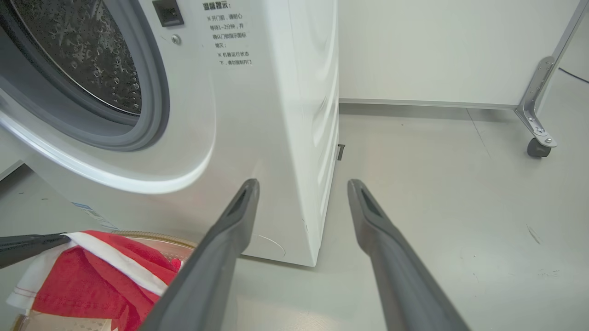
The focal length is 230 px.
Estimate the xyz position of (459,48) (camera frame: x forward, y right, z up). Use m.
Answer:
(0.611, 0.460, 0.323)

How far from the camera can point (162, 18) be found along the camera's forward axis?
0.603ft

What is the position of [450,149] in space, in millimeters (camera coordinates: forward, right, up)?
(669, 467, 44)

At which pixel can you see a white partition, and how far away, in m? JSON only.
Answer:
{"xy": [437, 46], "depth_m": 0.624}

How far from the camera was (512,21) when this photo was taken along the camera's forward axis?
0.536m

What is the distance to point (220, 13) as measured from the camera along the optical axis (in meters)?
0.156

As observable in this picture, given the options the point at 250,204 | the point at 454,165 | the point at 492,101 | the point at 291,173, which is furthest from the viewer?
the point at 492,101

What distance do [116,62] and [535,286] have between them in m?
0.832

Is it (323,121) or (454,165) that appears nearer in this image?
(323,121)

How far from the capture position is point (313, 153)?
0.332m

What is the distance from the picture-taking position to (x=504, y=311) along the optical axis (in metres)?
0.362

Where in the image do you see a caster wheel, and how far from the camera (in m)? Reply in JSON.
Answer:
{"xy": [536, 146], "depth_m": 0.588}

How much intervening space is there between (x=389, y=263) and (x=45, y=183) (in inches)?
45.68

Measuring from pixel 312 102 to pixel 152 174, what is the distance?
0.275m

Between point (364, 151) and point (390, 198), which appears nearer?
point (390, 198)

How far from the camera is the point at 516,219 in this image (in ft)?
1.579

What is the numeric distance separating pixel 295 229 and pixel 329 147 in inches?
8.76

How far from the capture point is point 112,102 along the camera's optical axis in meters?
0.386

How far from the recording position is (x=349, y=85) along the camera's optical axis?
0.777 m
